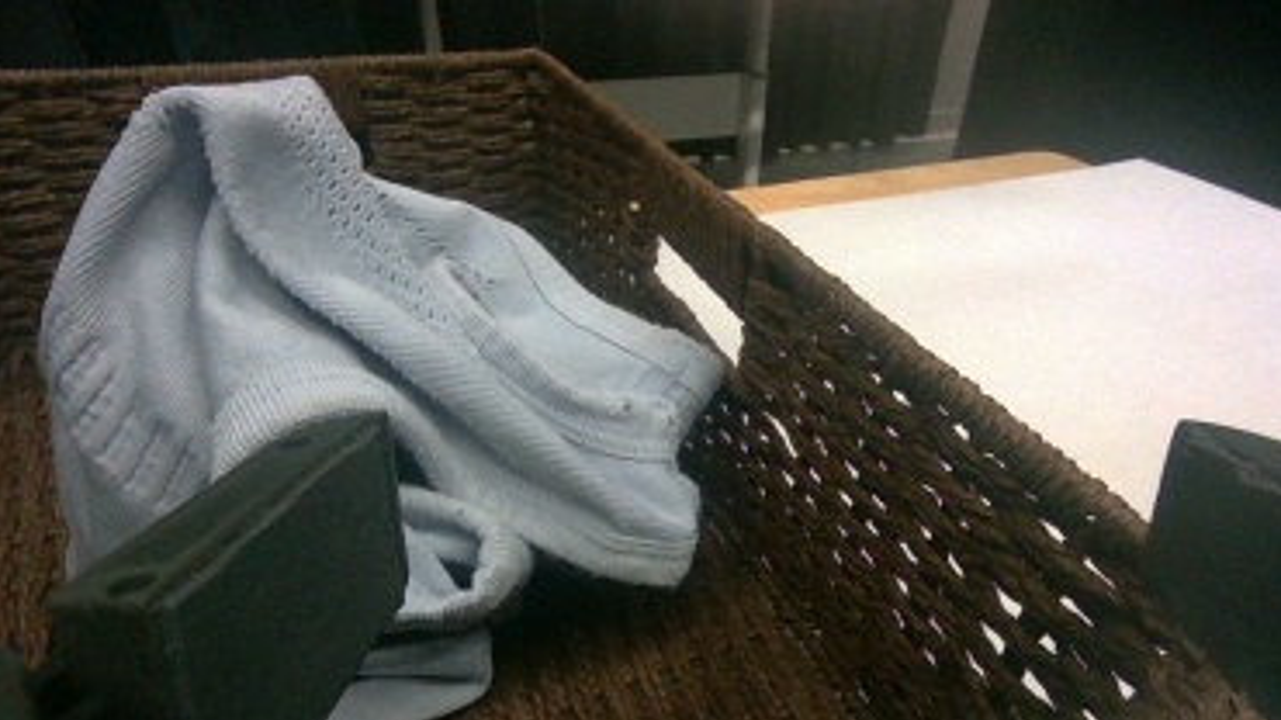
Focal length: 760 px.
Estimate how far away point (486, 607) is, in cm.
15.8
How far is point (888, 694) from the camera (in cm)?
19.4
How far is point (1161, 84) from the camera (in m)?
1.164
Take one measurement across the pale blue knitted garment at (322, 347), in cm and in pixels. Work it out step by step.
Real size ≈ 15.2 cm
Edges: (45, 300), (700, 412)
Size in the image = √((700 − 45)² + (412 − 300)²) = 665 px
